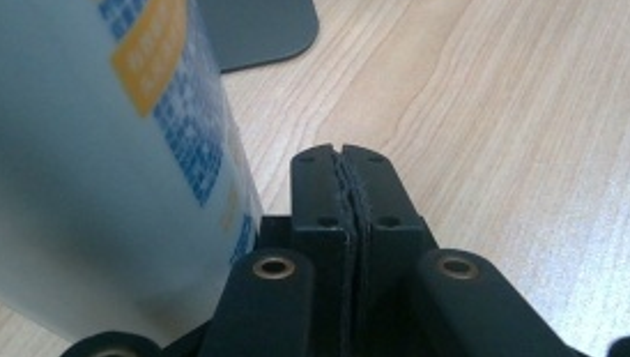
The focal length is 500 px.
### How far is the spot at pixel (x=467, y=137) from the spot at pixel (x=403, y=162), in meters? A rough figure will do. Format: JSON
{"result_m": 0.02}

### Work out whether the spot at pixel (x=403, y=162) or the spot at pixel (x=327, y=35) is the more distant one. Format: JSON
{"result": "spot at pixel (x=327, y=35)"}

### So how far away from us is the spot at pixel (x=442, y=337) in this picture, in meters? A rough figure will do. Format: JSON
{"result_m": 0.06}

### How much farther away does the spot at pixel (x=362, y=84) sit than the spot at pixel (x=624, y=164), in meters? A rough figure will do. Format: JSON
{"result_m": 0.02}

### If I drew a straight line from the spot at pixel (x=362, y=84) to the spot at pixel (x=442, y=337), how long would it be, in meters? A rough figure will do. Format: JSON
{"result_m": 0.12}

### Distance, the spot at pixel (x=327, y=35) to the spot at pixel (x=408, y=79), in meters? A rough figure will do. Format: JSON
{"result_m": 0.04}

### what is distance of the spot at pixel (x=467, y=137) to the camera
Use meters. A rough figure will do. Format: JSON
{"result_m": 0.16}

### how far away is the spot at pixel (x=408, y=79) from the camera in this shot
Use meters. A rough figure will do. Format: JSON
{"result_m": 0.17}

